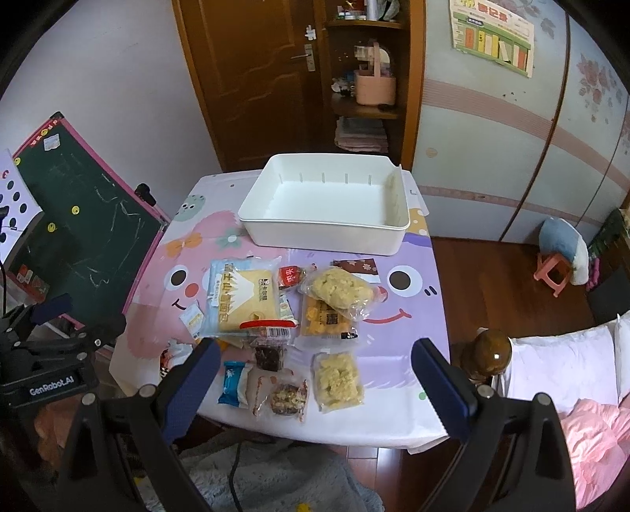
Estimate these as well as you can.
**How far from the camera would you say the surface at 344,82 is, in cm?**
104.8

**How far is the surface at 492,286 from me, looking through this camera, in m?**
1.101

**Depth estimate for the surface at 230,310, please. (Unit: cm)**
35.3

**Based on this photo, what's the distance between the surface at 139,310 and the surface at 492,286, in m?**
1.555

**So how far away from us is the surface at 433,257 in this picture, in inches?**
17.3

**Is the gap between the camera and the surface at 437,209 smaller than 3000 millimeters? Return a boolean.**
True

